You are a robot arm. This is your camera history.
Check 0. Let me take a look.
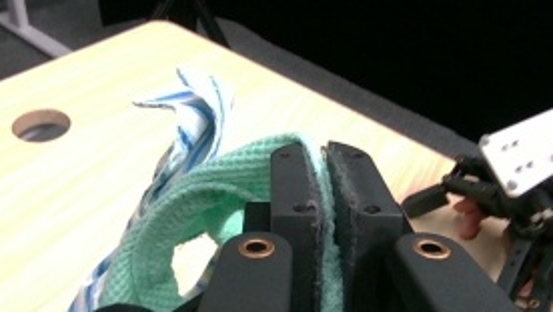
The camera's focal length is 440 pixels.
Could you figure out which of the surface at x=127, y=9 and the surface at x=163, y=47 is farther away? The surface at x=127, y=9
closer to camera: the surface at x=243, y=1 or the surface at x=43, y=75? The surface at x=43, y=75
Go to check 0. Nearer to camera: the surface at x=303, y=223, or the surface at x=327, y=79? The surface at x=303, y=223
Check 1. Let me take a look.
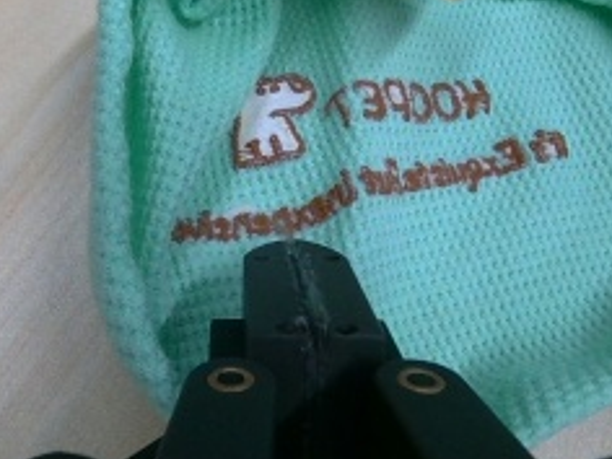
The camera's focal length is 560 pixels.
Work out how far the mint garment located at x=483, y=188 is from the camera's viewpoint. 0.1 metres
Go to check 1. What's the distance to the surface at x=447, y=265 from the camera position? 0.1 metres
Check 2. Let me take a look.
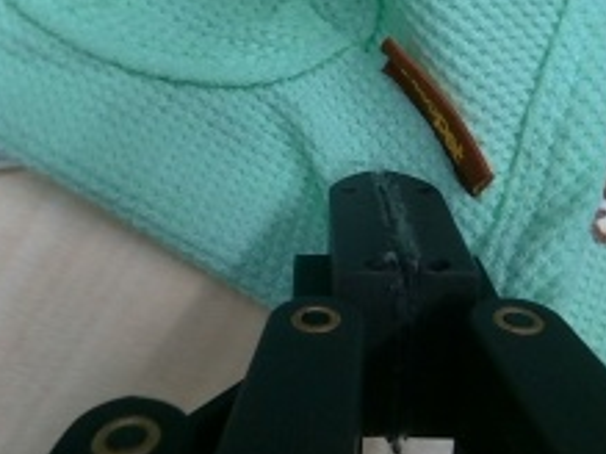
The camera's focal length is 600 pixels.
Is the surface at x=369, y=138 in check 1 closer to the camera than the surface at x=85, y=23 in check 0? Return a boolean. True
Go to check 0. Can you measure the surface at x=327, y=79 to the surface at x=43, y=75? 1.3 metres
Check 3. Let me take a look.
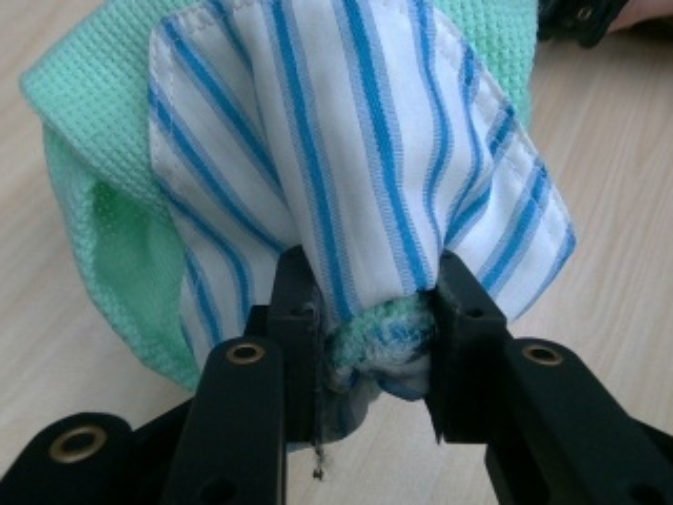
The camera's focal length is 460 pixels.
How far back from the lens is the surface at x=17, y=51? 0.2 metres
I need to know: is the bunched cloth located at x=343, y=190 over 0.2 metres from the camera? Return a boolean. False
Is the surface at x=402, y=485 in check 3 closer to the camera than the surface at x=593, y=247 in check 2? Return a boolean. False
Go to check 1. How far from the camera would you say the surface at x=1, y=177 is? 0.1 metres
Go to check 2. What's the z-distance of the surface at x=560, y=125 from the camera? 0.1 metres
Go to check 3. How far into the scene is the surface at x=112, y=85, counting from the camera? 0.1 metres
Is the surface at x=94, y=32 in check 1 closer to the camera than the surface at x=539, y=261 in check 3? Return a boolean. False
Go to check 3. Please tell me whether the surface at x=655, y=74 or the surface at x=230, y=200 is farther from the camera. The surface at x=655, y=74
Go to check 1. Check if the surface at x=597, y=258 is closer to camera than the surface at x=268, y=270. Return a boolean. False
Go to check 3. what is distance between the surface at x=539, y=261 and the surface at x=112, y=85 0.1 metres
